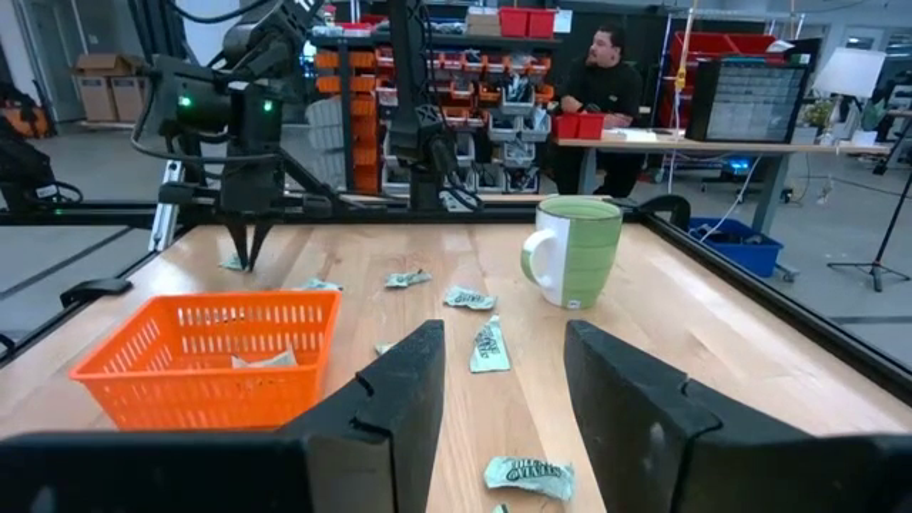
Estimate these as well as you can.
**Question:** Current distance from fingertips to the orange slotted plastic bin at pixel 160,378? Reply in plain English.
**Answer:** The orange slotted plastic bin at pixel 160,378 lies roughly 0.262 metres from the fingertips.

**Question:** Guess how far the green-and-white mug is from the lens. Reply in plain English.
**Answer:** The green-and-white mug lies at roughly 0.454 metres from the camera.

**Question:** So is the green-and-white mug left of the fingers, or right of them? Reply in plain English.
**Answer:** The side of the gripper that the green-and-white mug is on is the right.

